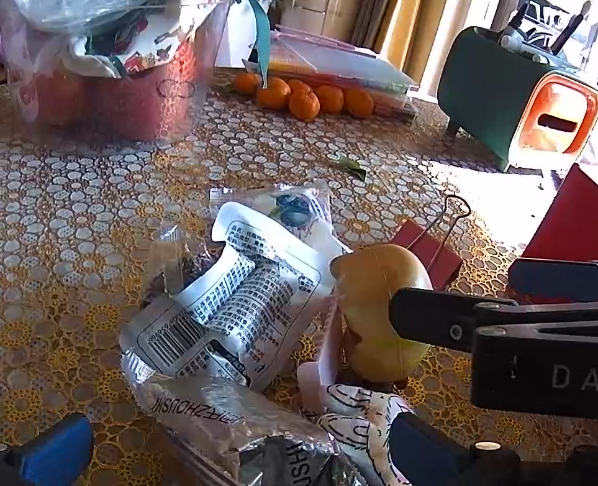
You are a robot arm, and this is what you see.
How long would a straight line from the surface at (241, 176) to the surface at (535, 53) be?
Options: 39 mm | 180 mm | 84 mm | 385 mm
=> 385 mm
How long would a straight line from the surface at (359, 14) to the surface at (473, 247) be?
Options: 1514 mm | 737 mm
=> 1514 mm
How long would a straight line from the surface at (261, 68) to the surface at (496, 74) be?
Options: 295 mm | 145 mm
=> 295 mm
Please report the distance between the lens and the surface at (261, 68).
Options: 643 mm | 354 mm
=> 354 mm
